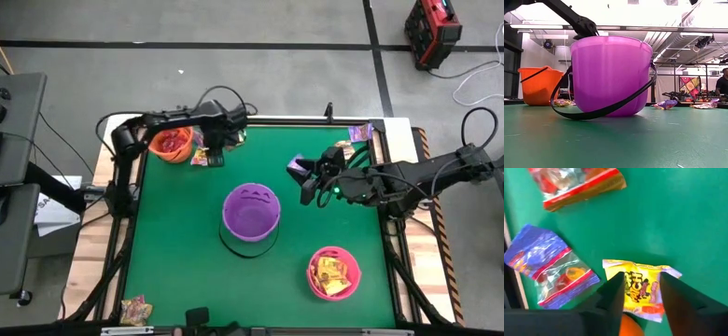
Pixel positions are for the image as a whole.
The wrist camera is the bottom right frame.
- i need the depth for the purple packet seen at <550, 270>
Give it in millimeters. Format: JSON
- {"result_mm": 169}
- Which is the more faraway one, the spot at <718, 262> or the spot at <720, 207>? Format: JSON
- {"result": "spot at <718, 262>"}
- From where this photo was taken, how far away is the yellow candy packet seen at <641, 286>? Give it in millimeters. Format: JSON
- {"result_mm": 131}
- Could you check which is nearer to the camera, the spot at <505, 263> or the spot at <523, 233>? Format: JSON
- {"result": "spot at <523, 233>"}
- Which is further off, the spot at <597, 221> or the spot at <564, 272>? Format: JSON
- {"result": "spot at <564, 272>"}
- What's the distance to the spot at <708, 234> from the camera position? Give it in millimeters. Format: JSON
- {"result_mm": 129}
